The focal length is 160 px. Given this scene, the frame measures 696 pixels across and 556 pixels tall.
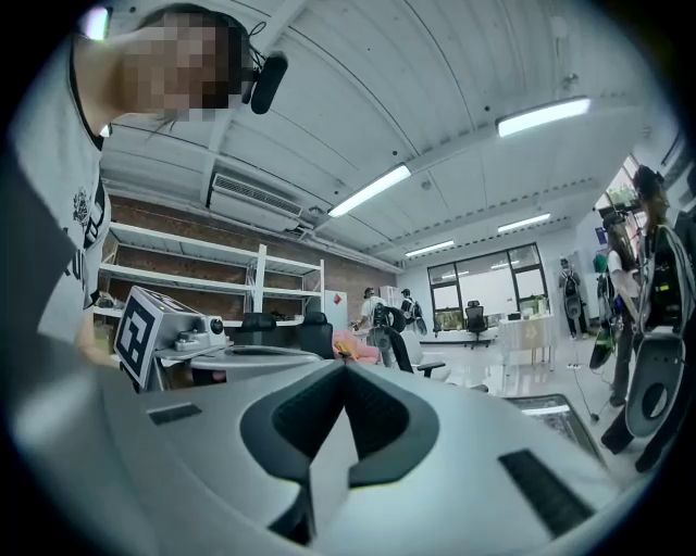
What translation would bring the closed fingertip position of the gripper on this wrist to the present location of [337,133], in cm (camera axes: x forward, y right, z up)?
(117.5, -10.6, 144.1)

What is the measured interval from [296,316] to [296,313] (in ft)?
0.813

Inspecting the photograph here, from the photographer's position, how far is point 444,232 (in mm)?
2923

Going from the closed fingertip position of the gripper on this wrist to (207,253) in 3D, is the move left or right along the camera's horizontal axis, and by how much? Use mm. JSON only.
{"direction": "left", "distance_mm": 1649}

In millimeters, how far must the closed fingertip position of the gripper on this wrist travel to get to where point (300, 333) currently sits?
1988

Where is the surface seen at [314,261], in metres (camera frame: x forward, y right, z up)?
(3.137, -0.671, 0.296)

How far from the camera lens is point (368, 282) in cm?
422.4

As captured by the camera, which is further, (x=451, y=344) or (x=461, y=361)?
(x=451, y=344)

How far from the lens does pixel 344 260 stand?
3740 mm

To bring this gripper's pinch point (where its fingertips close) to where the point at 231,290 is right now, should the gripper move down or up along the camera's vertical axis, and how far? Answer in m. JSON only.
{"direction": "down", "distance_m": 0.118}

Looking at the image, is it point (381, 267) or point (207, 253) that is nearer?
point (207, 253)

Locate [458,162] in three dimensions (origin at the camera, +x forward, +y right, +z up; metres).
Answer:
(1.548, 1.338, 1.403)

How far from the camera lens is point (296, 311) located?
257.5 centimetres

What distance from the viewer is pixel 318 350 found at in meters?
1.884

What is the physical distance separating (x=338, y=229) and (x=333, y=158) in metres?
1.586

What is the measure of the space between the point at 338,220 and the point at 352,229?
418 millimetres

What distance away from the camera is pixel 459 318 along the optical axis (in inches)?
148.70

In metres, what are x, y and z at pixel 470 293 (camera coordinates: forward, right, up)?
(3.741, 3.192, -0.461)

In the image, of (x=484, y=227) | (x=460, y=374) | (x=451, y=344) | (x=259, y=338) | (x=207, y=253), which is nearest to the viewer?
(x=259, y=338)

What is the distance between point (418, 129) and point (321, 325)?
8.159ft

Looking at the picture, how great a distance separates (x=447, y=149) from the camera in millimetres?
1289

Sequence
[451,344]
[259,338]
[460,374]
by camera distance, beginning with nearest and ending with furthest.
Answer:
1. [259,338]
2. [460,374]
3. [451,344]

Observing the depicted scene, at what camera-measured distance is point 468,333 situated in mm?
3384

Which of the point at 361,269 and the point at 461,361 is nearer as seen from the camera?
the point at 461,361

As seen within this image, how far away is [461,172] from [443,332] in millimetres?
3714

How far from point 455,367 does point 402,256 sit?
3.156 m

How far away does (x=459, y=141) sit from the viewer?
3.946 feet
